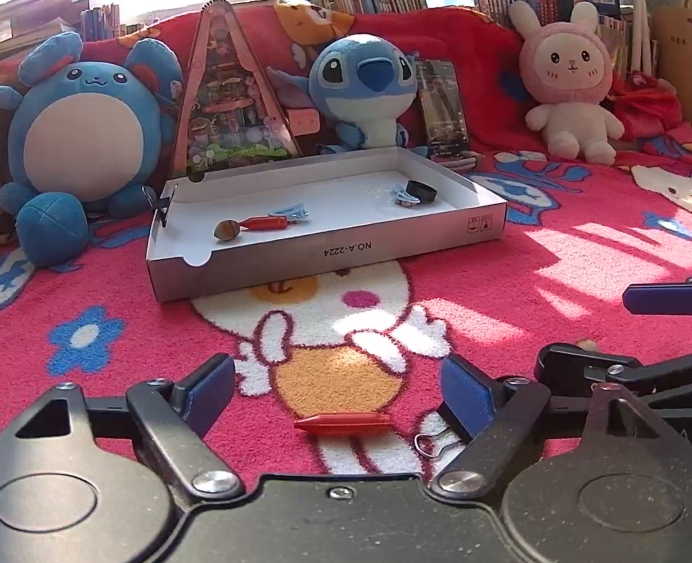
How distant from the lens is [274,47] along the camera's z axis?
534 mm

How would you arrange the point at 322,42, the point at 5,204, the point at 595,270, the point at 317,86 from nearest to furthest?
the point at 595,270 → the point at 5,204 → the point at 317,86 → the point at 322,42

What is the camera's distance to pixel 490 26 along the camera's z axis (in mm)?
579

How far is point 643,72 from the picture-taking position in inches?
24.40

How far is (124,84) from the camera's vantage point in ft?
1.334

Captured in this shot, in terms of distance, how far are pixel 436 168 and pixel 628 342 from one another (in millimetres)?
292

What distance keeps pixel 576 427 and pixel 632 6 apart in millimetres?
942

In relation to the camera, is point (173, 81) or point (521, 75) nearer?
point (173, 81)

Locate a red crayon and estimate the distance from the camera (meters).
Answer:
[344, 421], 0.189 meters

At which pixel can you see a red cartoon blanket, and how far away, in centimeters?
(540,269), 31.8 centimeters

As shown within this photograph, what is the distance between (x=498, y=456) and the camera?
0.221ft

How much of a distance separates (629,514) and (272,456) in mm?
163

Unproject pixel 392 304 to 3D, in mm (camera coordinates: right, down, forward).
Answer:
(32, 16, 285)

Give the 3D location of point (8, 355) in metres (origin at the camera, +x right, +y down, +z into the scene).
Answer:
(-0.244, 0.058, 0.229)

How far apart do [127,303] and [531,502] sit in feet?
1.009

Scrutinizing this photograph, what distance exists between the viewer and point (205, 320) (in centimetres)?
27.5

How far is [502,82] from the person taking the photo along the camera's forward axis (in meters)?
0.639

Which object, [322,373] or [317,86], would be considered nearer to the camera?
[322,373]

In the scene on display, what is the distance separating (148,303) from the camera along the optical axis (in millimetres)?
293
